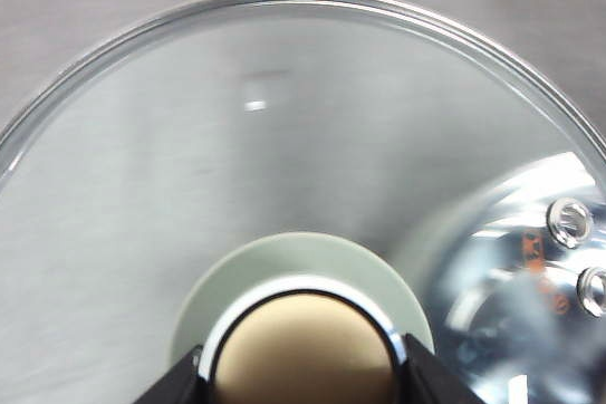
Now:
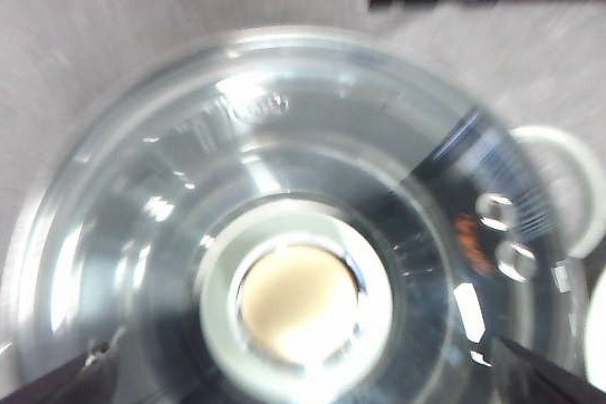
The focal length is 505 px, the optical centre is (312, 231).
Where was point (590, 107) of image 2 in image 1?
out of view
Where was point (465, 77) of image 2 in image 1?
out of view
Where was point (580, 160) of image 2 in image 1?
out of view
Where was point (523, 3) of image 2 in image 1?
out of view
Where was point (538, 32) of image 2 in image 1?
out of view
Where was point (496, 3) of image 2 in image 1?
out of view
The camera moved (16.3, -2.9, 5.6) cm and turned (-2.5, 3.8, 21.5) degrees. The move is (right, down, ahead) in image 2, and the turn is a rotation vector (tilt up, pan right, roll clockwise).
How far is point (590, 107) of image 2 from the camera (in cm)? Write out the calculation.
In image 1: out of view, so can't triangulate
Depth by eye ≈ 38.7 cm
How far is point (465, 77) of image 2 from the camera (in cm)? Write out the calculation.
In image 1: out of view, so can't triangulate
Depth by eye ≈ 38.6 cm
